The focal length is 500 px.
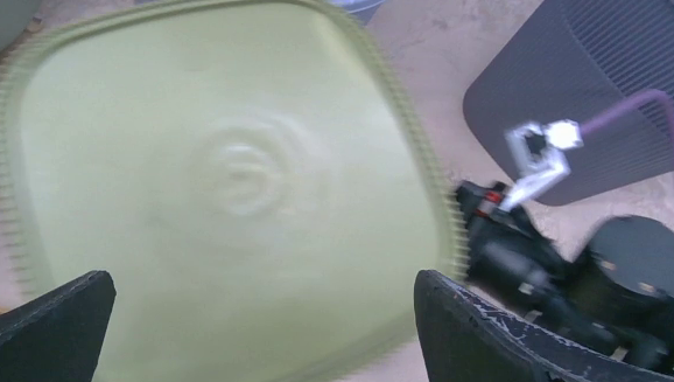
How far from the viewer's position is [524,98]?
56.7 centimetres

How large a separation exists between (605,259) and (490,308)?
229 millimetres

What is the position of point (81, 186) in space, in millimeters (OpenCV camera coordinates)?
(-111, -2, 207)

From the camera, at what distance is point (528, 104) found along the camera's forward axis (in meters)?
0.57

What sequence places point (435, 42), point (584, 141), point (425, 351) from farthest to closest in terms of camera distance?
point (435, 42) > point (584, 141) > point (425, 351)

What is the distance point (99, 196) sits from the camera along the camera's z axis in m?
0.21

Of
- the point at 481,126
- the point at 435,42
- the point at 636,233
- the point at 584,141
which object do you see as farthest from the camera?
the point at 435,42

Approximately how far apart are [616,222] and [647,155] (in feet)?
0.76

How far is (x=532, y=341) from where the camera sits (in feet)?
0.31

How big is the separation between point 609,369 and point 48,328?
105 millimetres

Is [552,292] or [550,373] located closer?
[550,373]

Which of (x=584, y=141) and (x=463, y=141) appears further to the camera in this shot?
(x=463, y=141)

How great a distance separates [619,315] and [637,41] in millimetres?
246

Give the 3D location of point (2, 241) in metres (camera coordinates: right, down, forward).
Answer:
(-0.323, 0.048, 0.453)

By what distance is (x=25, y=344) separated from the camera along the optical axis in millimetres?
90

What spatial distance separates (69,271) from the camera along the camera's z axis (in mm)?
194

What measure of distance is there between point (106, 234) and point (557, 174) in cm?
30.4

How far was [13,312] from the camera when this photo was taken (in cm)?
9.8

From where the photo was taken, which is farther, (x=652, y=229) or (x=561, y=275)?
(x=561, y=275)

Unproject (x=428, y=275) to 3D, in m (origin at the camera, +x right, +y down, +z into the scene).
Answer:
(0.025, 0.023, 0.140)

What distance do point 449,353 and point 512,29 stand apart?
2.351 feet

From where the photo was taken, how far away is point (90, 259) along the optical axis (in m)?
0.20

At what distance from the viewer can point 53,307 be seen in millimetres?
102
